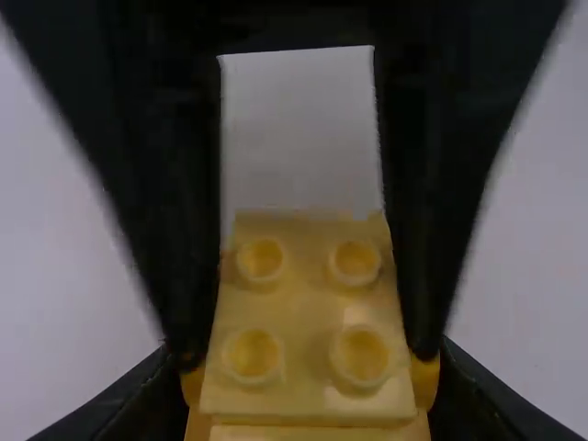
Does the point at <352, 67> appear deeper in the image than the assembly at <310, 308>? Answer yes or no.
Yes

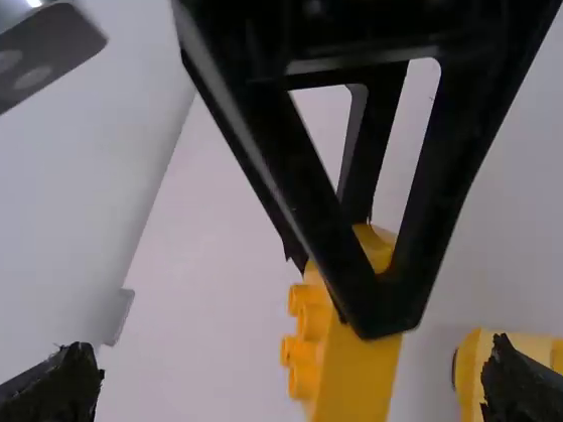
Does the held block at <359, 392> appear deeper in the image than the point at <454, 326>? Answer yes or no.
No

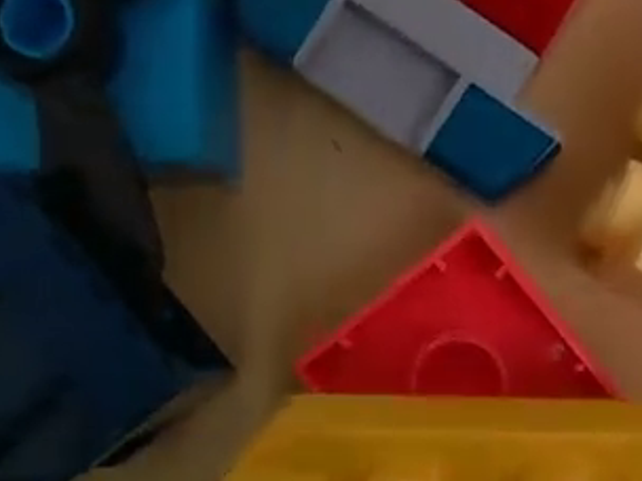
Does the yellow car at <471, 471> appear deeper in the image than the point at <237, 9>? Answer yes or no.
No

